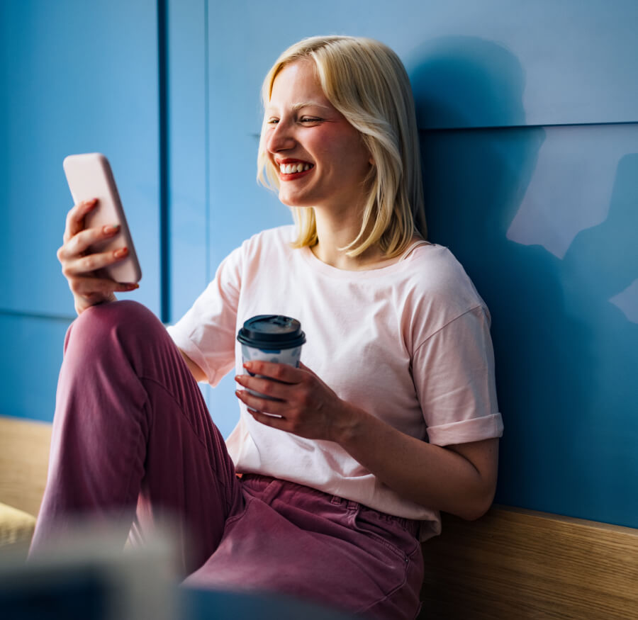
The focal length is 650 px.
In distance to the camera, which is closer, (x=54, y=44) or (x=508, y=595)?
(x=508, y=595)

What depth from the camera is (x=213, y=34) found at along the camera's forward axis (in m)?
1.55

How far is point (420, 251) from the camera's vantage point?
3.92 ft

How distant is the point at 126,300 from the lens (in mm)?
1042

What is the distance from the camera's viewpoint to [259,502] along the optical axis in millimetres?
1120

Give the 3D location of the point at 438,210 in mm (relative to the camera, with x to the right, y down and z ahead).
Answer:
(247, -206, 1336)

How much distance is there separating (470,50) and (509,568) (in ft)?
3.33

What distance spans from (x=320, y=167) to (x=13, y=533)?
3.30 feet

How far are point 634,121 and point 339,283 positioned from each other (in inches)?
23.2

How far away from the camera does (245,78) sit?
1518mm

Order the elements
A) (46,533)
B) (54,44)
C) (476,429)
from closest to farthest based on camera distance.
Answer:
(46,533)
(476,429)
(54,44)

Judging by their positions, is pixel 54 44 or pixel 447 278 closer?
pixel 447 278

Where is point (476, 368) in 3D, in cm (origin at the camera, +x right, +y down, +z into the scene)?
(27, 10, 112)

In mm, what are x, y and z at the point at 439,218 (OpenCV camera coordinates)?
(249, -189, 1337)

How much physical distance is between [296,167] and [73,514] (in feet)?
2.32

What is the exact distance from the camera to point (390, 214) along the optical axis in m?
1.21

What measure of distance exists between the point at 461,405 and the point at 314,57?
2.25 feet

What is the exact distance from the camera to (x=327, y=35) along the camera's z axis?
1.40 metres

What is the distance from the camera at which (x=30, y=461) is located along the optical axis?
1858 millimetres

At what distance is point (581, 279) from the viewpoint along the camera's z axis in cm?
120

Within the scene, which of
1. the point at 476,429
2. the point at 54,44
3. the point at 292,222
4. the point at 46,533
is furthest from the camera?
the point at 54,44

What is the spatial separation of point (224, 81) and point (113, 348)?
2.76 ft

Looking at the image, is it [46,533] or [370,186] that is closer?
[46,533]
